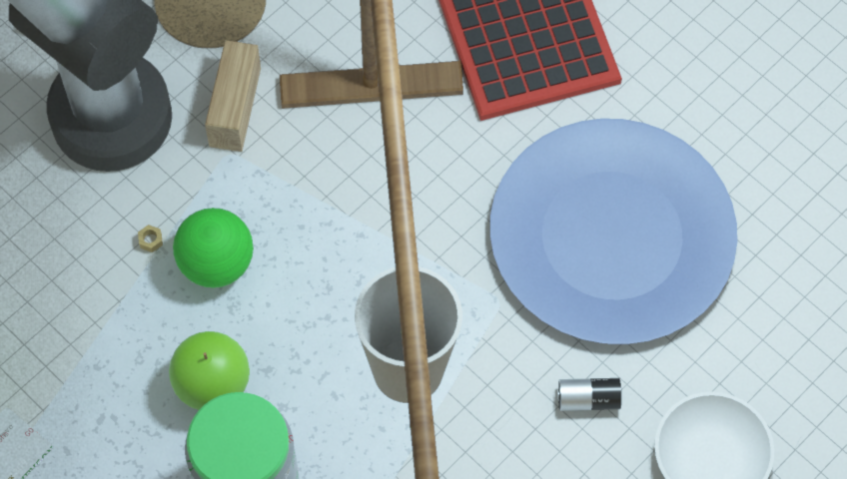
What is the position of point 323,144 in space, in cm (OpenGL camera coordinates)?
(-8.7, 8.3, -178.5)

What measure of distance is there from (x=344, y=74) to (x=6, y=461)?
1.454 ft

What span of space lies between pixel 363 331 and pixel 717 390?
1.508ft

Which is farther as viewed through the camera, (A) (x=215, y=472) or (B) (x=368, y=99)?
(B) (x=368, y=99)

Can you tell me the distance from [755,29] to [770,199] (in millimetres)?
168

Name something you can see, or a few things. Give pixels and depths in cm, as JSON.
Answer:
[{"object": "ball", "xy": [213, 247], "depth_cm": 167.4}, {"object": "cup", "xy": [387, 331], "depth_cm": 140.1}]

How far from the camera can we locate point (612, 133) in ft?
5.82

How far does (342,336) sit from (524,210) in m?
0.19

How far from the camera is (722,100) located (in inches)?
71.08

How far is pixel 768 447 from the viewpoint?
1651 millimetres

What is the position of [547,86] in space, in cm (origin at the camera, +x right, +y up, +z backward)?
(10.9, 13.4, -179.4)

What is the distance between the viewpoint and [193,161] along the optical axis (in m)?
1.78

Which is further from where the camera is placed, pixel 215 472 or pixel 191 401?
pixel 191 401

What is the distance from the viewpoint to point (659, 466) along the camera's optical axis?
1641mm

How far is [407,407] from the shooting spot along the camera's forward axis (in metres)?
1.69

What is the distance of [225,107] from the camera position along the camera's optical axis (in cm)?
174.8

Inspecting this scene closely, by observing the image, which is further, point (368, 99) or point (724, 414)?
point (368, 99)

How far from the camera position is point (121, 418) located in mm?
1682
